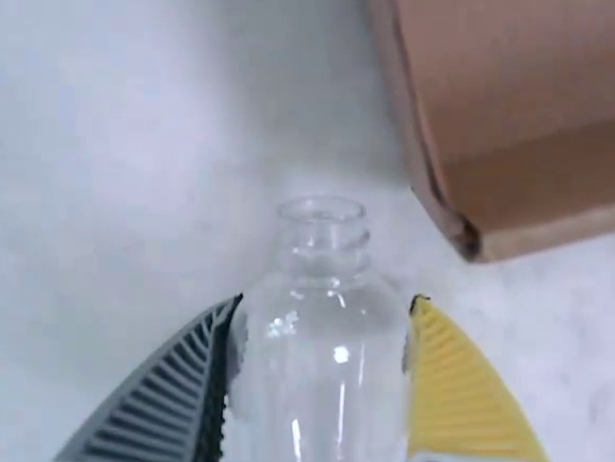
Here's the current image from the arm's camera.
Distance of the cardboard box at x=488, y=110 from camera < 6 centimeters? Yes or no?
No.
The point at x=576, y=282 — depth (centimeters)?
12.4 centimeters.
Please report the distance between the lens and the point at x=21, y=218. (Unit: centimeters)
13.1 centimeters.
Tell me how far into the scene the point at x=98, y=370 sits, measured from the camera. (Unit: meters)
0.141 meters.
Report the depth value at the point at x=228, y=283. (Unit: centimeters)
13.1 centimeters.
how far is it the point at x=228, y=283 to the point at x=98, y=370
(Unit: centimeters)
4.9 centimeters.
